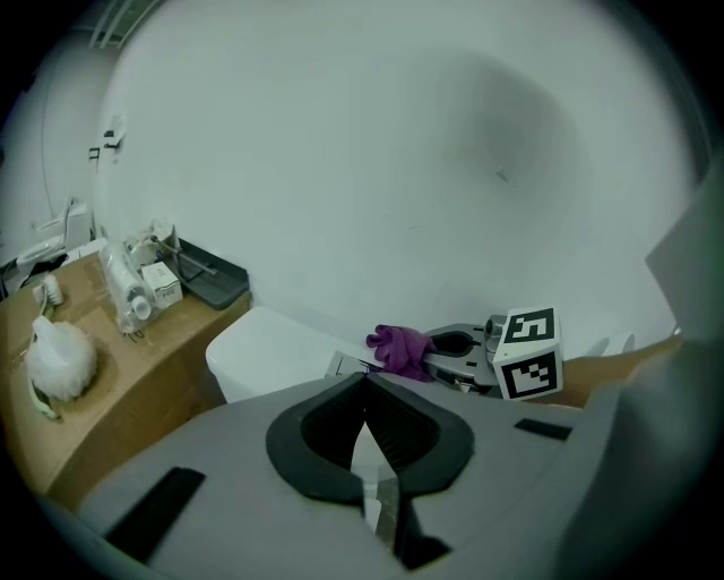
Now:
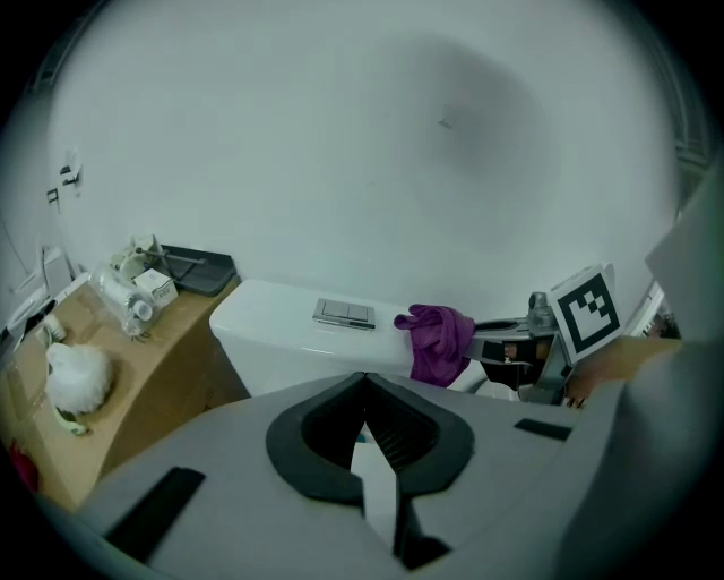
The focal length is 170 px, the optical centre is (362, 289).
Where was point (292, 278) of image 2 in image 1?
[307, 308]
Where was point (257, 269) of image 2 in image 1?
[271, 290]
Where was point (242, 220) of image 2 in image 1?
[266, 236]
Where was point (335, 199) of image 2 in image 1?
[371, 236]
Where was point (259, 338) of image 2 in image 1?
[260, 387]
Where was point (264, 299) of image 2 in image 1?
[272, 336]
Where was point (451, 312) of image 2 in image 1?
moved
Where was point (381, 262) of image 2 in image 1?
[407, 311]
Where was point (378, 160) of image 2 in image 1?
[425, 201]
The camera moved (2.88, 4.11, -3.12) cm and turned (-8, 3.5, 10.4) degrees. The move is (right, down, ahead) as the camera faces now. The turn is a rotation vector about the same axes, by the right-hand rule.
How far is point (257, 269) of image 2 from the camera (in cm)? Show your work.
Match in image 1: (271, 290)
Lens distortion: too large to triangulate
Depth by eye ≈ 37.8 cm
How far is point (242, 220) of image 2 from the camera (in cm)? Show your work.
Match in image 1: (266, 236)
Lens distortion: too large to triangulate
Depth by eye ≈ 31.5 cm
